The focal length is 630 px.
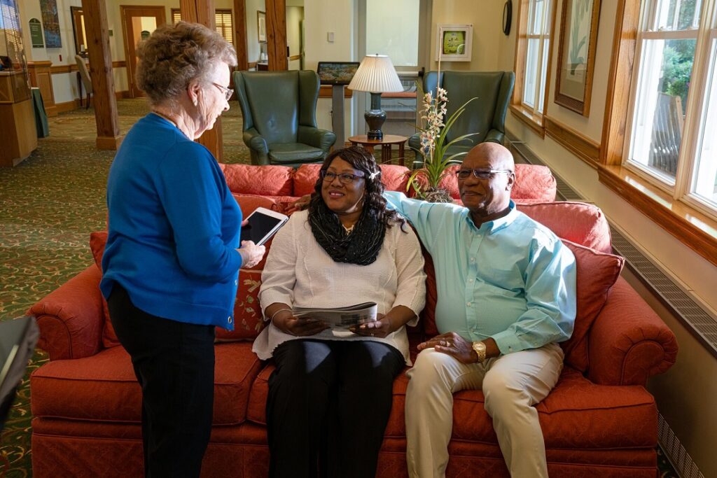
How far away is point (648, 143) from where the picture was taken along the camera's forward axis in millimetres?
3170

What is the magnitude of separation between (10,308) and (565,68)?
3974mm

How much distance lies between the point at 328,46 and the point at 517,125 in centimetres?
260

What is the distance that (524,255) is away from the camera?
2102mm

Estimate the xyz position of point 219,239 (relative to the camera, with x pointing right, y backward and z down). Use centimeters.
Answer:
(-33, -148, 0)

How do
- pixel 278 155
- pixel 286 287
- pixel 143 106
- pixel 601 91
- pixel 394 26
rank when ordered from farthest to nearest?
1. pixel 143 106
2. pixel 394 26
3. pixel 278 155
4. pixel 601 91
5. pixel 286 287

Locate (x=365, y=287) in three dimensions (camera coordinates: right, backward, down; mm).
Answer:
(26, -2193, 169)

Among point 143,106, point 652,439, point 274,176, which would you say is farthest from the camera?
point 143,106

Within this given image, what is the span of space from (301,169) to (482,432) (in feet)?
5.03

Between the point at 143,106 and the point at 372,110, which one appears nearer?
the point at 372,110

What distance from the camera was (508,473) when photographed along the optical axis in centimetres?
196

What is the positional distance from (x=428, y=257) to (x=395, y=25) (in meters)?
6.88

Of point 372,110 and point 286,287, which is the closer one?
point 286,287

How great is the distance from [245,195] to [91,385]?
1020mm

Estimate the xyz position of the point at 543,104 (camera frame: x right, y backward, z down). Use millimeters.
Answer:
(1574, -5316, -1143)

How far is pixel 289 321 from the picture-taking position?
2.06 m

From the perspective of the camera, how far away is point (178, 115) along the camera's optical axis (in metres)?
1.53

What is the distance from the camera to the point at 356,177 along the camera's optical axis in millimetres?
2244

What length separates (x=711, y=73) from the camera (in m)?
2.46

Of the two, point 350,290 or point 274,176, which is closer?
point 350,290

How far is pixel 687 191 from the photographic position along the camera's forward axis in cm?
261

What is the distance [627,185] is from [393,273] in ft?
4.73

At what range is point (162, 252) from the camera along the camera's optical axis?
1.48m
